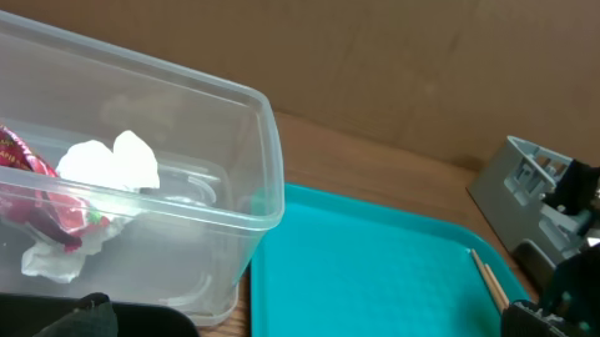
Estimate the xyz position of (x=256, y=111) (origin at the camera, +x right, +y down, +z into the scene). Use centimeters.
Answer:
(-3.7, -4.8, 34.8)

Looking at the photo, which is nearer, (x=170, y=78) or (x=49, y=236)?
(x=49, y=236)

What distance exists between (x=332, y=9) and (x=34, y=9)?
0.375m

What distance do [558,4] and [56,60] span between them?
24.95 inches

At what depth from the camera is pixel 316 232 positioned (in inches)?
15.93

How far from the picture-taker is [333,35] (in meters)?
0.563

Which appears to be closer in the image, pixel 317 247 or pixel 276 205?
pixel 276 205

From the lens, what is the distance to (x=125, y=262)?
0.756ft

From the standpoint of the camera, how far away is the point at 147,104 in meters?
0.356

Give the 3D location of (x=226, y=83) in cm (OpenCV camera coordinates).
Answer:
(-6.4, -7.4, 35.7)

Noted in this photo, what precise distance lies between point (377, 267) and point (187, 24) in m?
0.389

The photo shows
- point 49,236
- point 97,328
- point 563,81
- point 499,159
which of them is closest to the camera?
point 97,328

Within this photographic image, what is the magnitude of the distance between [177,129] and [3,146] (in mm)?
139

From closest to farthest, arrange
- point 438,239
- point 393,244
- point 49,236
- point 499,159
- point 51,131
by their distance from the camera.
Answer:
point 49,236, point 51,131, point 393,244, point 438,239, point 499,159

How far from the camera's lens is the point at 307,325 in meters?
0.305

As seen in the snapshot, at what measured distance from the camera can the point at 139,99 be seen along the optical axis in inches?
13.90

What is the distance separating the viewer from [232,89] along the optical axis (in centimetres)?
35.5

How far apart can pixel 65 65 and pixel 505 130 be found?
644mm

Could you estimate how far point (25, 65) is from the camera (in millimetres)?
323

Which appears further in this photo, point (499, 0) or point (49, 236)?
point (499, 0)

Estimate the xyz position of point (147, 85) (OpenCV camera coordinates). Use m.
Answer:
(-0.129, -0.070, 0.346)

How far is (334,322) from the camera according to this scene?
1.035 feet

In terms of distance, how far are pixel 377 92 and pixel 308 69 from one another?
114mm
